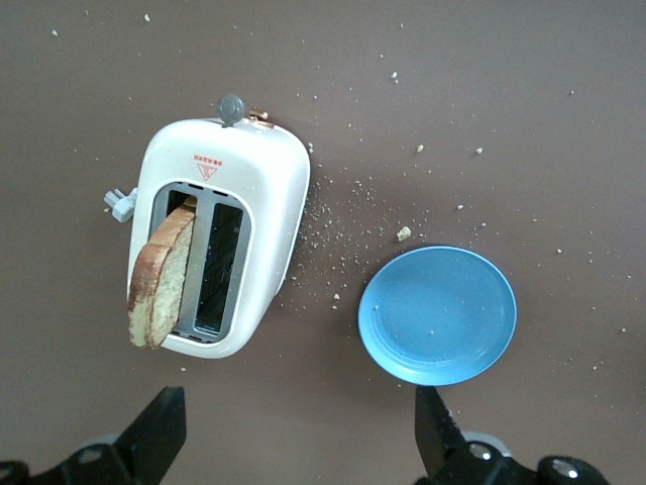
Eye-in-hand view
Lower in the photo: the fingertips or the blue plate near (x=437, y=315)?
the fingertips
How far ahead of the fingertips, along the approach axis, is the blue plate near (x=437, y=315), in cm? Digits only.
34.4
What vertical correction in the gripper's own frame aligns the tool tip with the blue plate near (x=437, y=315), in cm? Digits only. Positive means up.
-5.8
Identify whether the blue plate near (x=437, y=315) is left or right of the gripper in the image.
right
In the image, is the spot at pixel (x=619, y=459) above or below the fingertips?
below
